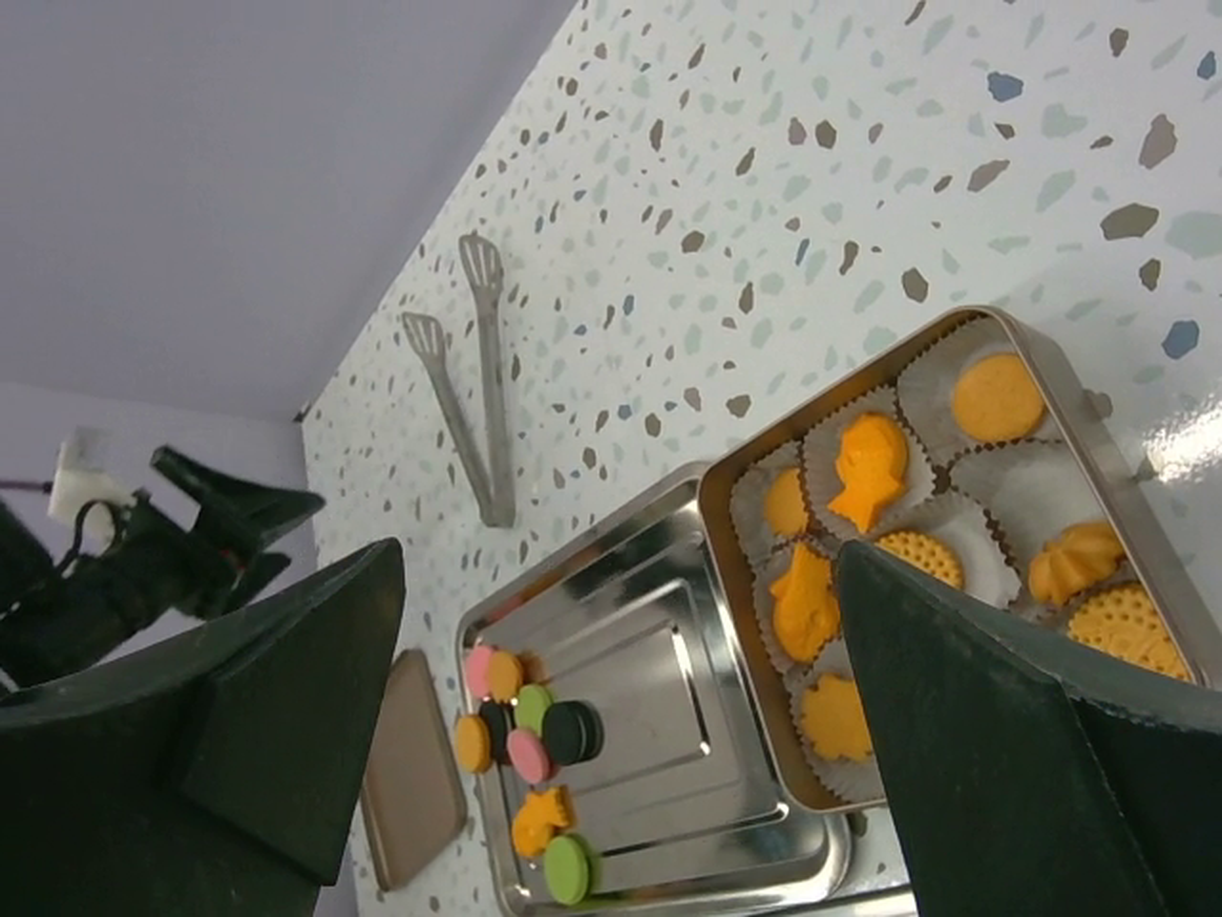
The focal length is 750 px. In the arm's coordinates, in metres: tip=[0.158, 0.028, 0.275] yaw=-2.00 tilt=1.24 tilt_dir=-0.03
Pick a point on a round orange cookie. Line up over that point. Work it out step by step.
Round orange cookie: pixel (995, 402)
Where the gripper would land: (1052, 583)
Gap right in the image ≈ -0.021 m
Gap up in the image ≈ 0.083 m
Image right, in the arm's axes = (cos(yaw), sin(yaw)) = (cos(-2.00), sin(-2.00)) = (-0.416, -0.909)
Image up, in the arm's axes = (-sin(yaw), cos(yaw)) = (0.909, -0.416)
Move = gap right · image right + gap up · image up = -0.021 · (-0.416, -0.909) + 0.083 · (0.909, -0.416) = (0.084, -0.015) m
Target = tip + move = (0.158, 0.028) + (0.084, -0.015) = (0.242, 0.013) m
Length of the move = √(0.084² + (-0.015)²) = 0.085 m
Lined up to begin with (within 0.02 m)? 0.085 ≥ 0.02, so no
